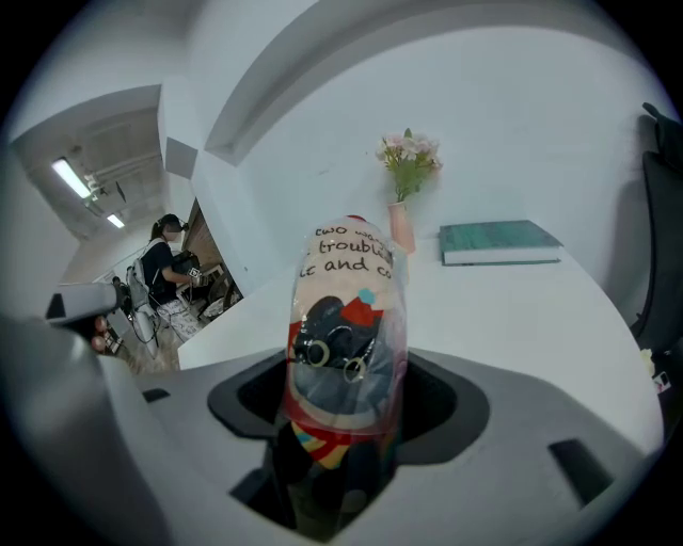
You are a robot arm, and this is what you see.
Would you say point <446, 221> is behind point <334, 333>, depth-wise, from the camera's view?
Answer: yes
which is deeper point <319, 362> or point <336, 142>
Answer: point <336, 142>
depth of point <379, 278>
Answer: around 3.5 inches
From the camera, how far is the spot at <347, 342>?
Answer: around 2.7 inches
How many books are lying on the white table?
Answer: Just one
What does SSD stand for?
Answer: Solid-state drive
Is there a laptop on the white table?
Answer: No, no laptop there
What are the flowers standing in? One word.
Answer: Vase
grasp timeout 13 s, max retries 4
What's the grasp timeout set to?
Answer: The grasp timeout is 13 s.
